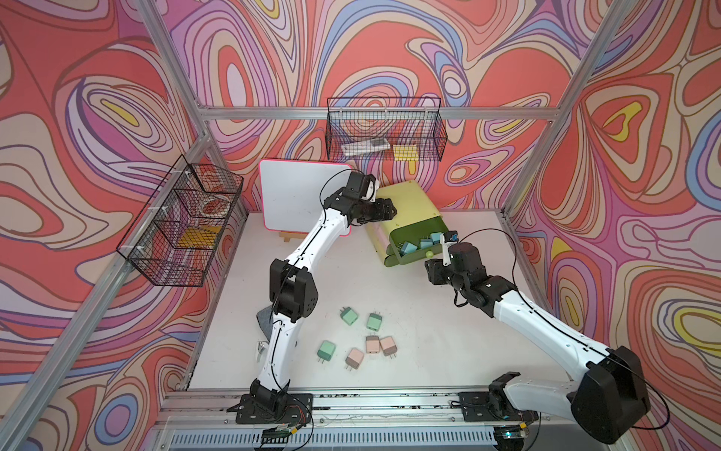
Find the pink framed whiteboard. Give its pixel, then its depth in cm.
(293, 194), 104.1 cm
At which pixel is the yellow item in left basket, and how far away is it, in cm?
(191, 236), 72.7 cm
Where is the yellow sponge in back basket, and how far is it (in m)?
(410, 152), 0.928 m
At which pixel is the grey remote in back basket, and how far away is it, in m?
(365, 146), 0.905 m
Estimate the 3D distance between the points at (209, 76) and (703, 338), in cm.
136.1
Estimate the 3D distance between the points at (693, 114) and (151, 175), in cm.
123.7
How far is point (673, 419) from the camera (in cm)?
59.9
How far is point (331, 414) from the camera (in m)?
0.744
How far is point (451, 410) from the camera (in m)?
0.758
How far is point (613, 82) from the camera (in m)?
0.738
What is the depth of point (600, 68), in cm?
77.5
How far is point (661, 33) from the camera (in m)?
0.615
